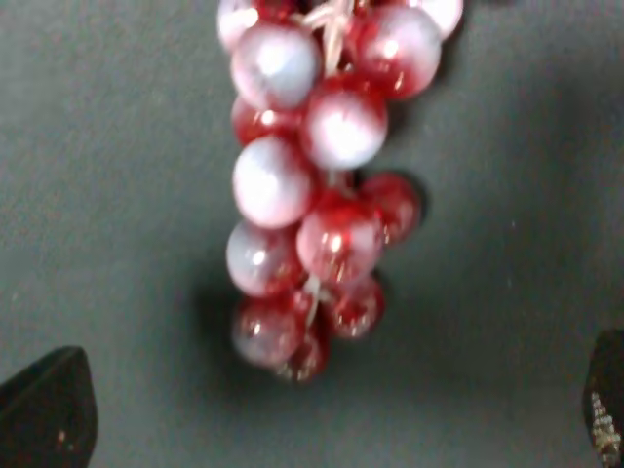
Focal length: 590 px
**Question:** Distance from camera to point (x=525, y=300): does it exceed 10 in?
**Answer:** No.

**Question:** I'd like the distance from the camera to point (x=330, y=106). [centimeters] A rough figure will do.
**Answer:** It's roughly 12 cm from the lens.

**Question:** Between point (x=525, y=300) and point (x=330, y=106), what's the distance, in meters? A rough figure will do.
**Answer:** 0.10 m

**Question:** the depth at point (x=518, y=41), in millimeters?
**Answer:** Roughly 158 mm.

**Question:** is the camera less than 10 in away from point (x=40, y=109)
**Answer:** Yes.

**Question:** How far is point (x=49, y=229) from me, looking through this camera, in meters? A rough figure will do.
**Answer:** 0.16 m or so.

